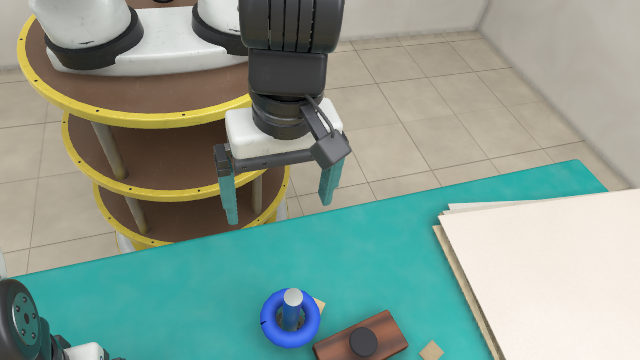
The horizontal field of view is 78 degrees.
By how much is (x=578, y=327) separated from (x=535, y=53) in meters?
2.195

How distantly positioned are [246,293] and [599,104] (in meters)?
2.214

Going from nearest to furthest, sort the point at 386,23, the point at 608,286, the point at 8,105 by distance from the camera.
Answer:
the point at 608,286, the point at 8,105, the point at 386,23

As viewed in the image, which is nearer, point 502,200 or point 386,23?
point 502,200

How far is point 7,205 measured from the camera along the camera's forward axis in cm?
156.4

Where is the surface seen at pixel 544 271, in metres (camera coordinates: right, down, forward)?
(0.414, 0.169, 0.736)

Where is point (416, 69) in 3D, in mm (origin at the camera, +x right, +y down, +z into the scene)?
(596, -682, 2465)

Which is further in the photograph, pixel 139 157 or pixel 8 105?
pixel 8 105

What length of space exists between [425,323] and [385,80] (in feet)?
6.196

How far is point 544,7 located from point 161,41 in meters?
2.335

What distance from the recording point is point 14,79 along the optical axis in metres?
2.015

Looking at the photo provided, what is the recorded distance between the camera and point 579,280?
2.402 feet

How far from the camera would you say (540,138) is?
7.148 ft

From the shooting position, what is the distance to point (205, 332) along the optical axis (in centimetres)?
62.5

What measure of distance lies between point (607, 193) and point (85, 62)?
1.093m

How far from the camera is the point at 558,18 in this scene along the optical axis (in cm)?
223.1

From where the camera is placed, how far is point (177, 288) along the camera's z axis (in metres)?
0.664

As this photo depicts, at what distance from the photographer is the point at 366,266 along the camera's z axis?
2.392ft

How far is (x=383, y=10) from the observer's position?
2494 mm

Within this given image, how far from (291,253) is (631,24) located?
209.6cm

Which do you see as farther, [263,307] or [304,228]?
[304,228]

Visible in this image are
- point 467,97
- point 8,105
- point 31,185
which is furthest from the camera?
point 467,97

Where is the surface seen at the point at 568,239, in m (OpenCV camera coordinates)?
(0.491, 0.118, 0.789)
